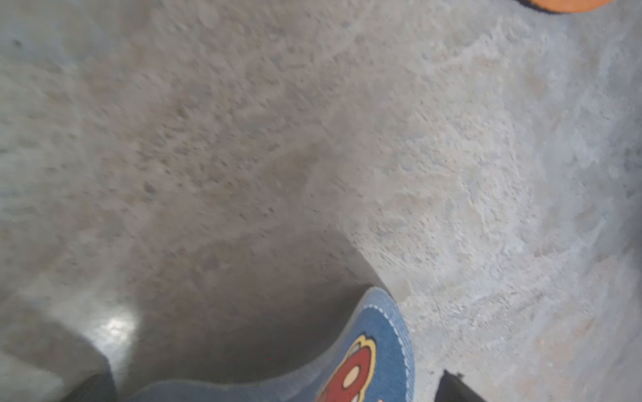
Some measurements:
For this image, is the camera closer to the spot at (x=606, y=94) or not, when compared with the spot at (x=225, y=0)?
No

Which is closest to the camera between the spot at (x=235, y=331) and the spot at (x=133, y=178)?
The spot at (x=133, y=178)

I'd like to know which is nearer the camera: the spot at (x=8, y=13) or the spot at (x=259, y=282).
The spot at (x=8, y=13)

What's the z-distance of the spot at (x=264, y=188) from the camera (cm)?
8.9 centimeters

If I drew a straight line from the spot at (x=133, y=178) to the spot at (x=235, y=331), how long would it be (cm)?
5.1 centimeters

